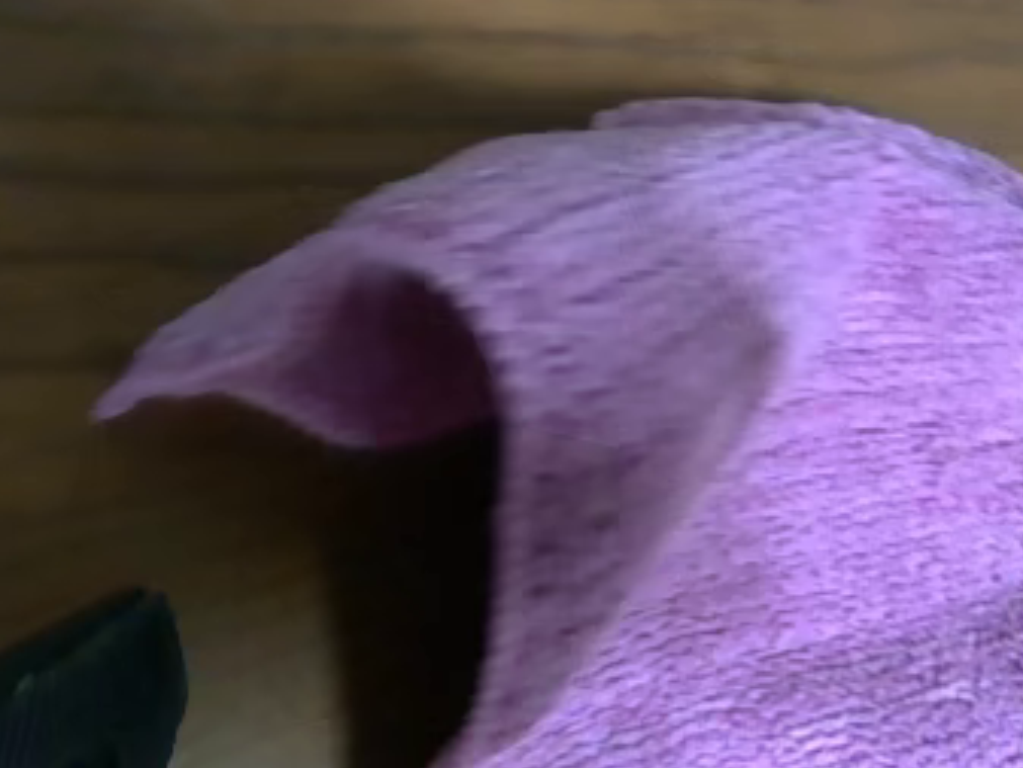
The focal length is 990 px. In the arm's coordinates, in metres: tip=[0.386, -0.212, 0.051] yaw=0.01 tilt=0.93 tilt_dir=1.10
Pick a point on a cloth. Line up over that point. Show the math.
Cloth: pixel (878, 444)
Spot straight below the gripper: (404, 640)
Gap right in the picture ≈ 0.077 m
Gap up in the picture ≈ 0.034 m
Picture right, in the arm's axes = (cos(yaw), sin(yaw)) = (cos(0.01), sin(0.01)) = (1.000, 0.010)
Picture up, in the arm's axes = (-sin(yaw), cos(yaw)) = (-0.010, 1.000)
Move = gap right × picture right + gap up × picture up = 0.077 × (1.000, 0.010) + 0.034 × (-0.010, 1.000) = (0.077, 0.035) m
New position = tip + move = (0.386, -0.212) + (0.077, 0.035) = (0.463, -0.177) m
Distance to move = √(0.077² + 0.035²) = 0.085 m
Lined up to begin with (within 0.02 m)? 0.085 ≥ 0.02, so no
